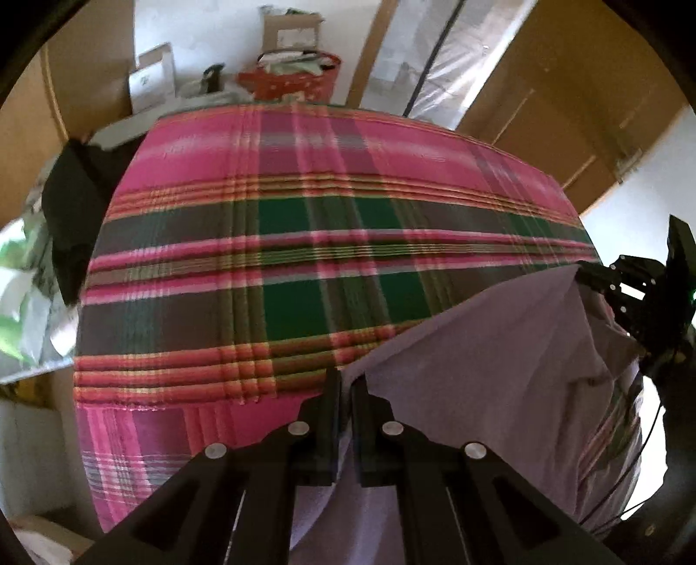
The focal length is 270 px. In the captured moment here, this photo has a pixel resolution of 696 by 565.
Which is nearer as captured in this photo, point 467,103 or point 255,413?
point 255,413

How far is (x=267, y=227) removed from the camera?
0.181 meters

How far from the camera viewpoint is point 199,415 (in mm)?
124

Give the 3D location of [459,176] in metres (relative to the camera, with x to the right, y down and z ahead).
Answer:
(0.138, -0.156, 0.275)

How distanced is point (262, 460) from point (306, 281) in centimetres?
12.5

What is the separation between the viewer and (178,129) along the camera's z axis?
8.01 inches

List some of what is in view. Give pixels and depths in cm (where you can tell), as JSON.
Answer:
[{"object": "red basket", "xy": [300, 80], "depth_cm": 62.3}, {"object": "lilac garment", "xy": [500, 373]}, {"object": "plaid bedspread", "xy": [283, 243], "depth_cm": 17.9}, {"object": "dark cloth", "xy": [71, 217]}]

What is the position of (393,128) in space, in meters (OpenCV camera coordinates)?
(0.062, -0.225, 0.284)

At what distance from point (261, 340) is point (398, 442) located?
0.349ft

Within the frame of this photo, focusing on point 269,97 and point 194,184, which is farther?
point 269,97

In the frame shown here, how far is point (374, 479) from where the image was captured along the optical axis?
6.2cm

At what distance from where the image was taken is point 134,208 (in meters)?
0.159

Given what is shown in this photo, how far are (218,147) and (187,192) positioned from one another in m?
0.066

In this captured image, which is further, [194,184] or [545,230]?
[545,230]

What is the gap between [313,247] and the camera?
18.3 centimetres

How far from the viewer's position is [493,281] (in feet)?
0.715

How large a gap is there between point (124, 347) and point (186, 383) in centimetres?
5.1

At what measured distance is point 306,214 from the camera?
0.193 m
